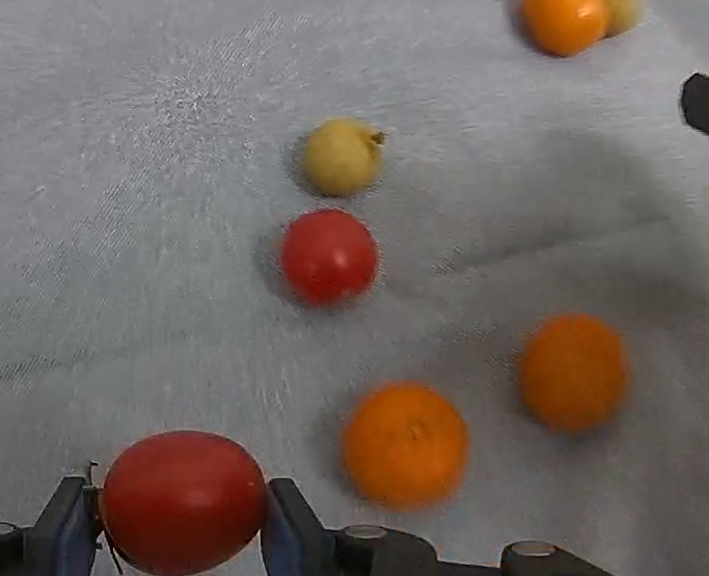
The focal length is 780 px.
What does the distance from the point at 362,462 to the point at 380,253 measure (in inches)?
2.95

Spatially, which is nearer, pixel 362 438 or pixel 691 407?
pixel 362 438

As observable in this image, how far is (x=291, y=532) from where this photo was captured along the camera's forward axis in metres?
0.115

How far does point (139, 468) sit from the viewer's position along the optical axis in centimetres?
13.0

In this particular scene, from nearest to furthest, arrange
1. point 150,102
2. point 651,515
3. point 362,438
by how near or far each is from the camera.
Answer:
1. point 362,438
2. point 651,515
3. point 150,102

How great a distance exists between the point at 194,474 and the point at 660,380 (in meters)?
0.194

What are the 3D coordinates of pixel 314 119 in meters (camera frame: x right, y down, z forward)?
(-0.014, -0.061, 0.278)

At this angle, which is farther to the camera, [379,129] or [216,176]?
[379,129]

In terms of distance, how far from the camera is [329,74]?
287mm

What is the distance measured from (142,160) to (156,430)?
3.74 inches

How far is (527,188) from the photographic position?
0.938 feet

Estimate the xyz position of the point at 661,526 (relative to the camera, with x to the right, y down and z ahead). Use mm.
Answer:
(109, 79, 242)

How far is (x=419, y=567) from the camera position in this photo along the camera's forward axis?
95 mm

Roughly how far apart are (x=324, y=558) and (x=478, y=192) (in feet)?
0.642

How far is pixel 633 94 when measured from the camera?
315 mm

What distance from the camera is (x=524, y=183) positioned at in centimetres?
28.6

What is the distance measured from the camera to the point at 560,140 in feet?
0.976

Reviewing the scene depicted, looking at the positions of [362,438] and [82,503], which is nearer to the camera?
[82,503]

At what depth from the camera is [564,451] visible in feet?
0.813

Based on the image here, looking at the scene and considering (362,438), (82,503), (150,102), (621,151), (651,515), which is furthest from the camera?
(621,151)

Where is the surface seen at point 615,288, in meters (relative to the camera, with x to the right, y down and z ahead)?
(0.098, 0.000, 0.276)

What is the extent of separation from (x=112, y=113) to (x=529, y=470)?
0.621 feet

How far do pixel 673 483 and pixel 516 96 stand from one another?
0.519 feet
